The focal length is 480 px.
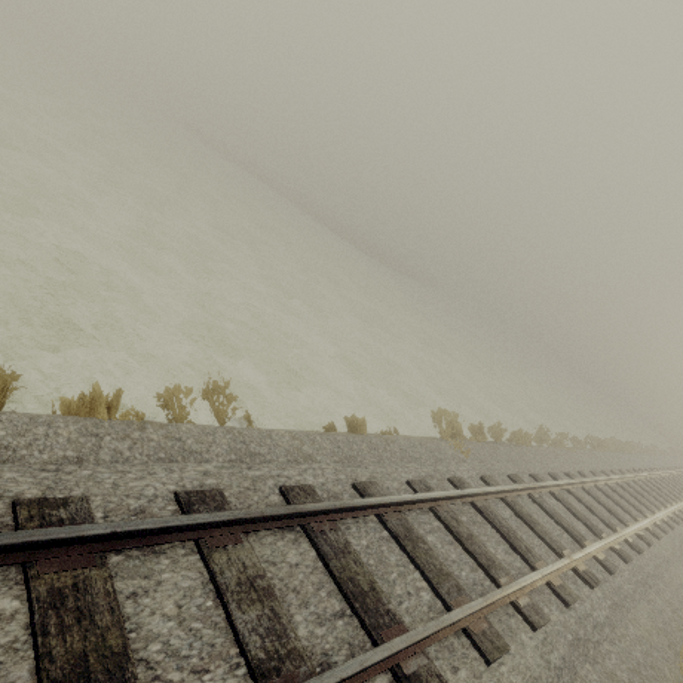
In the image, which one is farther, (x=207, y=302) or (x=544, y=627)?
(x=207, y=302)

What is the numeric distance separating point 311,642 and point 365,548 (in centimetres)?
166

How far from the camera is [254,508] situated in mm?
5217

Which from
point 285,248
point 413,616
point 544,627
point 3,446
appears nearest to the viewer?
point 3,446

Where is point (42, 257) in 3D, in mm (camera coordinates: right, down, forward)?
(-6594, -1858, 9973)

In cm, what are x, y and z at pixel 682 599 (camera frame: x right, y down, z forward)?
(750, 566, 1137)

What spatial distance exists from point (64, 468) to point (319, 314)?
567 inches

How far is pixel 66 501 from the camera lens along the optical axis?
3835 mm

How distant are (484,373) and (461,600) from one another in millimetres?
22631

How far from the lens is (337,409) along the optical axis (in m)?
11.7

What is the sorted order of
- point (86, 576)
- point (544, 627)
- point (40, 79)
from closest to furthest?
point (86, 576), point (544, 627), point (40, 79)

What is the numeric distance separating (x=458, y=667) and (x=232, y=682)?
2608 mm

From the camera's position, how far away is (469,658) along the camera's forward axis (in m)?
5.28

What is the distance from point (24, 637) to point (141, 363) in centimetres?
618

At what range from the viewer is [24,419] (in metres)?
4.55

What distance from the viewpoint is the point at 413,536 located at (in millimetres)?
6521

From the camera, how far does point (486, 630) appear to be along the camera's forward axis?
574 cm

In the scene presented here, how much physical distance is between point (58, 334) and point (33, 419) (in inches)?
156

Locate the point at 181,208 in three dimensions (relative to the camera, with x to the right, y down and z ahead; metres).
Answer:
(-7.38, -6.15, 21.13)

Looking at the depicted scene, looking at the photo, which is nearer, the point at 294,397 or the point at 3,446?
the point at 3,446

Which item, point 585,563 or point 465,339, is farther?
point 465,339

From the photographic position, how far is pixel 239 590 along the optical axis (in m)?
4.15

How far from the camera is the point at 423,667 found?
468cm
